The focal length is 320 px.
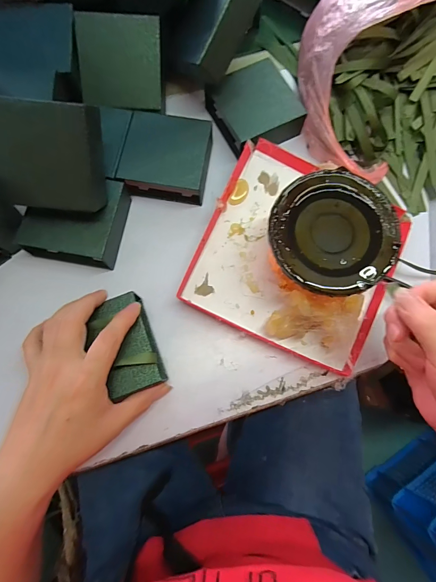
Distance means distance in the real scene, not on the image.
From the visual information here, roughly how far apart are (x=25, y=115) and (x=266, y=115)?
0.801 feet

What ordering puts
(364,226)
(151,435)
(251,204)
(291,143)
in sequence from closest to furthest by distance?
(364,226), (151,435), (251,204), (291,143)

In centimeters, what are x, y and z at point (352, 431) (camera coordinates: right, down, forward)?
(18.1, 18.7, 42.4)

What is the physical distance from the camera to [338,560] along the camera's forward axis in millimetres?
349

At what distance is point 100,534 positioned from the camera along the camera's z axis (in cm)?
43.2

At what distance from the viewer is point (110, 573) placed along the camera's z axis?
15.50 inches

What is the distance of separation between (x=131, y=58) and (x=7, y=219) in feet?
0.726

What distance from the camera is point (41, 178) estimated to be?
1.007 feet

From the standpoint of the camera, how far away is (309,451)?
42.2 cm

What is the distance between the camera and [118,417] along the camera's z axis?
0.930ft

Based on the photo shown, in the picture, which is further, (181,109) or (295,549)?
(181,109)

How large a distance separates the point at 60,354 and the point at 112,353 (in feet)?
0.136

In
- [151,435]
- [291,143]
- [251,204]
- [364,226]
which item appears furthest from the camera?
[291,143]

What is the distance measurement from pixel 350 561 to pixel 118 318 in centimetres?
38.3

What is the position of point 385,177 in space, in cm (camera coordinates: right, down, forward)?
(20.5, -13.8, 38.6)

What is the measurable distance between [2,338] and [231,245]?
28.3 centimetres

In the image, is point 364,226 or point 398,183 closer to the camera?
point 364,226

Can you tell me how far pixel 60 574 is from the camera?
51.1 centimetres

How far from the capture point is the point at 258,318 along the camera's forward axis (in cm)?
34.3

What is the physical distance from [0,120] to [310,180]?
0.275 meters

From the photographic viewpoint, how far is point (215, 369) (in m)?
0.335

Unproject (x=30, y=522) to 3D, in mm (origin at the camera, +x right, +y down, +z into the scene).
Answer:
(-143, 176, 249)

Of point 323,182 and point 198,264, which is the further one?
point 198,264
